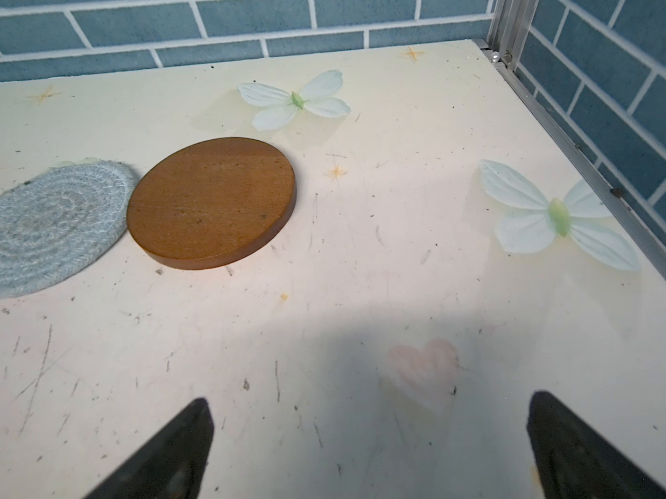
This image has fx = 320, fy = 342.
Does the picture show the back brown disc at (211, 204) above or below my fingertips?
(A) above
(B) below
(A) above
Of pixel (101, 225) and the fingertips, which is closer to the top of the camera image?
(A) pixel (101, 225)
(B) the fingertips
(A) pixel (101, 225)
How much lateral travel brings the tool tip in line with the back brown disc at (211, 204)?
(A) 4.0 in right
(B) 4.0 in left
(B) 4.0 in left
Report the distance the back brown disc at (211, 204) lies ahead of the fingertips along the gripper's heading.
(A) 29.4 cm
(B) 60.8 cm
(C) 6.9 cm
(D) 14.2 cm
(D) 14.2 cm
